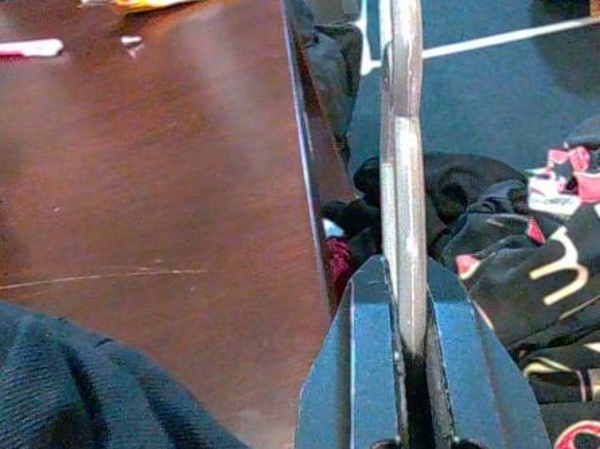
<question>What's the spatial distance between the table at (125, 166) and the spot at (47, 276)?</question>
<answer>about 0.079 m</answer>
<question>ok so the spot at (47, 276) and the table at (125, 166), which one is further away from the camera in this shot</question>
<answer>the table at (125, 166)</answer>
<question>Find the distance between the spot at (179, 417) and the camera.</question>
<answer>about 0.172 m</answer>
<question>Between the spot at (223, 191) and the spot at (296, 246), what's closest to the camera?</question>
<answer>the spot at (296, 246)</answer>
